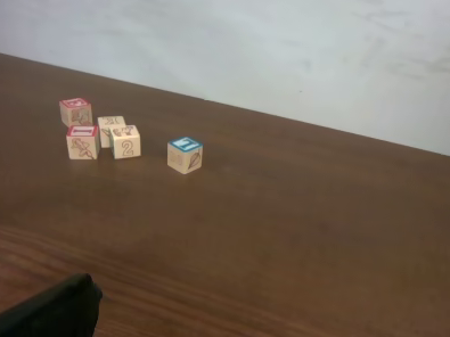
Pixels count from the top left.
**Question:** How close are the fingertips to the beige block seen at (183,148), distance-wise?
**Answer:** 35.9 cm

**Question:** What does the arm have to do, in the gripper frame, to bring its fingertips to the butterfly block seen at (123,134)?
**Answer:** Left by 18.2 cm, down by 8.7 cm, forward by 34.0 cm

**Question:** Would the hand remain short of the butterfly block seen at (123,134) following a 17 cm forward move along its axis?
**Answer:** Yes

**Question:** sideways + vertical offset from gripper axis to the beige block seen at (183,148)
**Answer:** Left by 10.8 cm, down by 9.9 cm

